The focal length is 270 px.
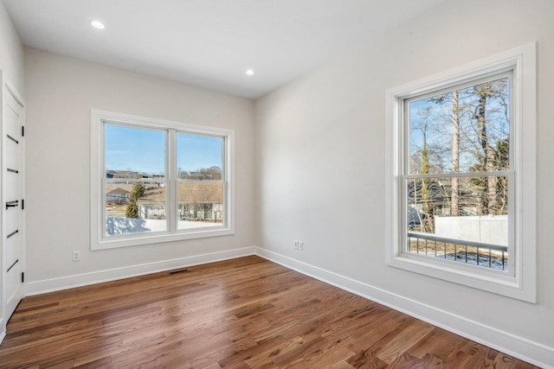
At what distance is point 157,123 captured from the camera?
3885 millimetres

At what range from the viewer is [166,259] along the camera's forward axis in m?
3.96

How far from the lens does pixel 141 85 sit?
3750 mm

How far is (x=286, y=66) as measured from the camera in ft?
11.7

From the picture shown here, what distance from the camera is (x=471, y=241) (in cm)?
230

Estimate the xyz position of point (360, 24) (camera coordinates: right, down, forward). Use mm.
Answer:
(834, -1599, 2668)

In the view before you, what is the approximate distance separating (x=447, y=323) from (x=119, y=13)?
13.3 ft

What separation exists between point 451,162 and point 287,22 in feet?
6.74

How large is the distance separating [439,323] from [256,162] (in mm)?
3483

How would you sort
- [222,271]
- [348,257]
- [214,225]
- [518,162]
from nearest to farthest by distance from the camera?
[518,162] → [348,257] → [222,271] → [214,225]

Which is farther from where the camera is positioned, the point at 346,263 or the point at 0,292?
the point at 346,263

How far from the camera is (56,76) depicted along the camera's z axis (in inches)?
126

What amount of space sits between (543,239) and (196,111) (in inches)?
166

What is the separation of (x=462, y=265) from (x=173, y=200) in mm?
3719

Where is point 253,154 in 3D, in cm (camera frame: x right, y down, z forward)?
(-43, -55, 487)

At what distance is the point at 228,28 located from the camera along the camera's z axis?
8.93 feet

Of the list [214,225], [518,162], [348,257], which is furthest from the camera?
[214,225]

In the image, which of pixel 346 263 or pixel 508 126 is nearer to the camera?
pixel 508 126

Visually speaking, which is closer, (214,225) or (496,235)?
(496,235)

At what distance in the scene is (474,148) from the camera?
7.49ft

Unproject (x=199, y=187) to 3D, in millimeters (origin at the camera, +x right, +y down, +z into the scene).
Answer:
(-1288, 43, 4441)

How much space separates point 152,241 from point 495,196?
3995mm

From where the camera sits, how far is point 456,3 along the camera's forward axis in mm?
2246
